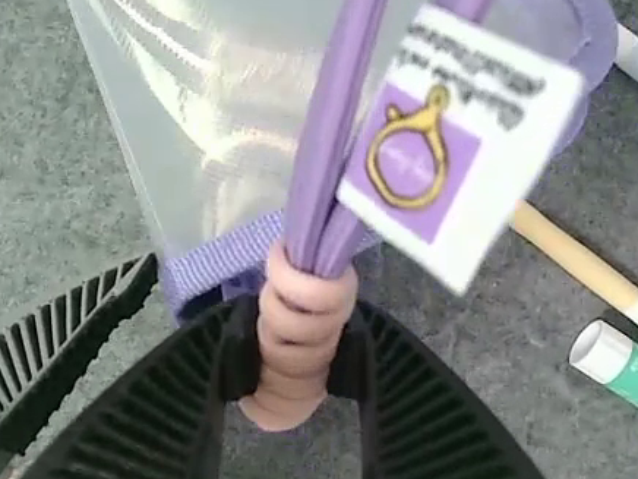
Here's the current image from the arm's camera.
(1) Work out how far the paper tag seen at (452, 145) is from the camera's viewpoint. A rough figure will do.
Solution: 9cm
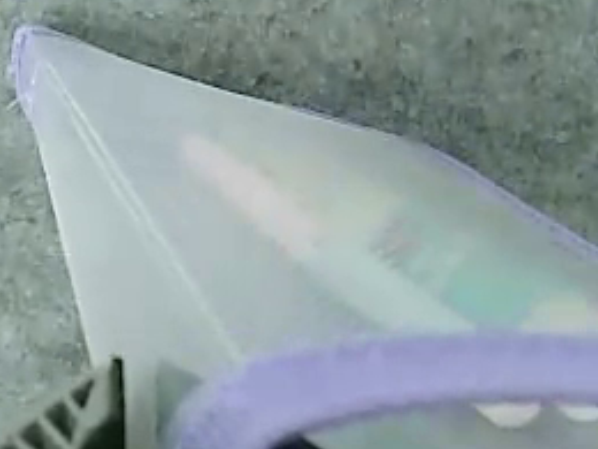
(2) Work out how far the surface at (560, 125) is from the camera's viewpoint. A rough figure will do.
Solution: 33cm
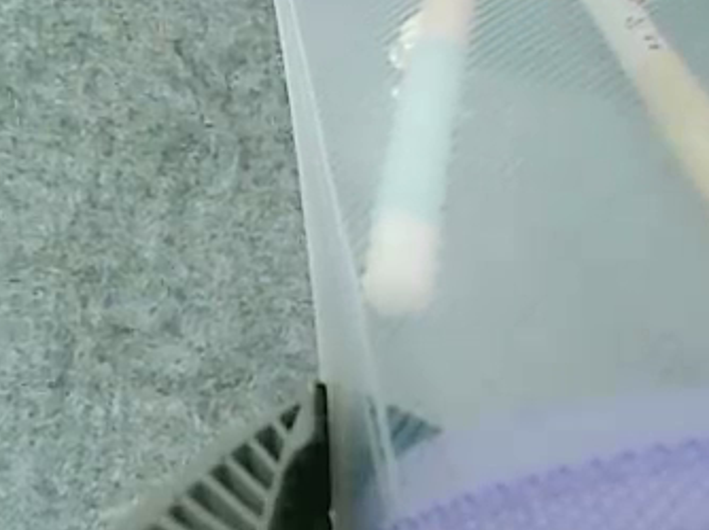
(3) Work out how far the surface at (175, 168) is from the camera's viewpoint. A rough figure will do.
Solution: 26cm
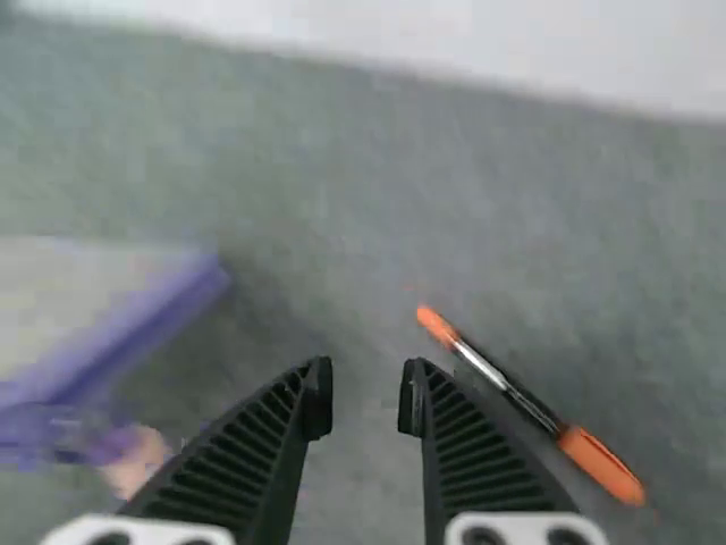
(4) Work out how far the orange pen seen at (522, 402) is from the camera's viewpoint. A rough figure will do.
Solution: 27cm
